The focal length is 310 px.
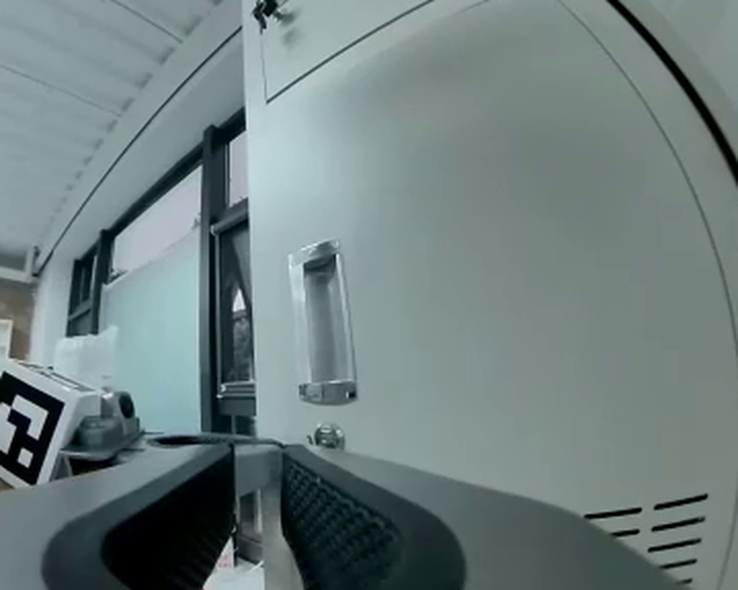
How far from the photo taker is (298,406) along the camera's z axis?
200mm

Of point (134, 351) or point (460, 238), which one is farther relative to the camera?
point (134, 351)

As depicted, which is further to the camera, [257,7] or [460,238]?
[257,7]

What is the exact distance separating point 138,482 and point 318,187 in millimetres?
211

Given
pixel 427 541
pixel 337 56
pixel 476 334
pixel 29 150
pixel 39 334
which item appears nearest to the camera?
pixel 427 541

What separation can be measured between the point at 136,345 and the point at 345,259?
194.7cm

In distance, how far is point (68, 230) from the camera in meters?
1.806

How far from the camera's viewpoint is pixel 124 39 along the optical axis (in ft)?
3.207

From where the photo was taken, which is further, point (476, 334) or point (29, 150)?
point (29, 150)

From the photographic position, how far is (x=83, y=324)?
203.8 centimetres

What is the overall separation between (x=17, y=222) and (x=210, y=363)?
114.55 inches

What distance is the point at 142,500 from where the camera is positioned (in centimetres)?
5.2

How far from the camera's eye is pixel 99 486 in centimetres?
5.1

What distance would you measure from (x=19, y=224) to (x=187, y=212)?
229.6 centimetres

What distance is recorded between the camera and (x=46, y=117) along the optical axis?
1.088 m

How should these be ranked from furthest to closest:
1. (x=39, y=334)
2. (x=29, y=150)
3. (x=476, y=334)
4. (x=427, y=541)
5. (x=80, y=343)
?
1. (x=39, y=334)
2. (x=29, y=150)
3. (x=80, y=343)
4. (x=476, y=334)
5. (x=427, y=541)

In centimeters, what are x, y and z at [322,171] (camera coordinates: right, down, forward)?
(-3.1, -9.3, 22.3)

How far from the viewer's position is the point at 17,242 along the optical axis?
1.934 meters

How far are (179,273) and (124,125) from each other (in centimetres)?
108.2

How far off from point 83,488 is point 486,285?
188 millimetres

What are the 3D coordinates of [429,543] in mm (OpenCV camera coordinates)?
(16, 52, 58)

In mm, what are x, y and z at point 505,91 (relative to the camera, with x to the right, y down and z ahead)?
(90, -121, 176)

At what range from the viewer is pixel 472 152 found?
0.182 m
